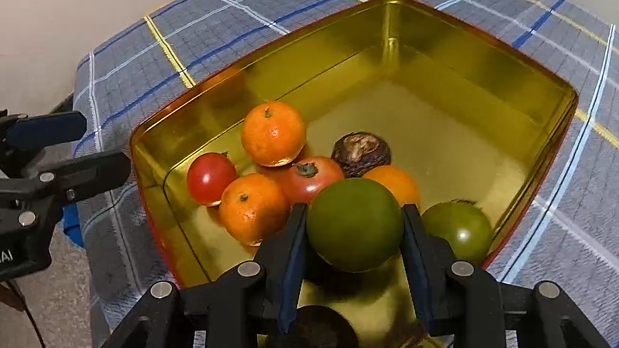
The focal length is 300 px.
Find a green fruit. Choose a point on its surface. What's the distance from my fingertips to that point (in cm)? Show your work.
Where the fingertips would meet: at (355, 218), depth ≈ 12.9 cm
Green fruit: at (354, 217), depth ≈ 9.9 cm
Forward = object depth - fingertip depth = 9.9 - 12.9 = -3.0 cm
Right of the fingertips ≈ -0.1 cm
Down from the fingertips ≈ -0.9 cm
Straight-line distance = sqrt(forward^2 + right^2 + down^2) = sqrt((-3.0)^2 + (-0.1)^2 + (-0.9)^2) = 3.1 cm
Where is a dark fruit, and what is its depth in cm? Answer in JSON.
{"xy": [359, 151], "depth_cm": 16.4}
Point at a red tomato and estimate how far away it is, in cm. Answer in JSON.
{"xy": [210, 173], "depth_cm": 15.1}
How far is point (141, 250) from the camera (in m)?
0.144
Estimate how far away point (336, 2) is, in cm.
33.1
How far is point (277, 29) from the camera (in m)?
0.296
